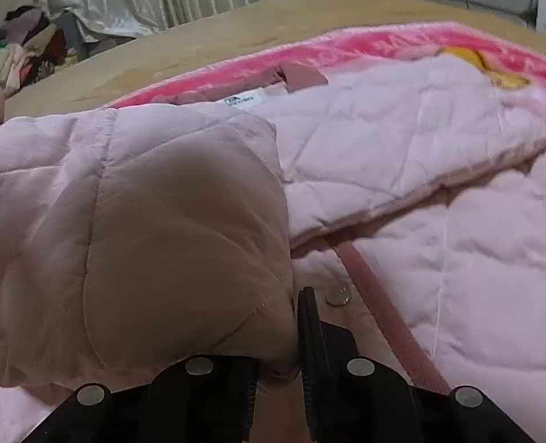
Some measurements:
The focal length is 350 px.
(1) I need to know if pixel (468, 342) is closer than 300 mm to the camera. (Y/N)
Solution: Y
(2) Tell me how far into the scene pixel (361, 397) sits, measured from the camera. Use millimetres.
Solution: about 70 mm
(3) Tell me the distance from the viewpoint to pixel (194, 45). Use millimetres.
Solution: about 884 mm
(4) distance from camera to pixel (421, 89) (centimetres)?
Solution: about 29.5 cm
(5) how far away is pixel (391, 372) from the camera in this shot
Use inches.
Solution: about 2.9 in
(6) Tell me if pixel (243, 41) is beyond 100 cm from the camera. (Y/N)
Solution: N
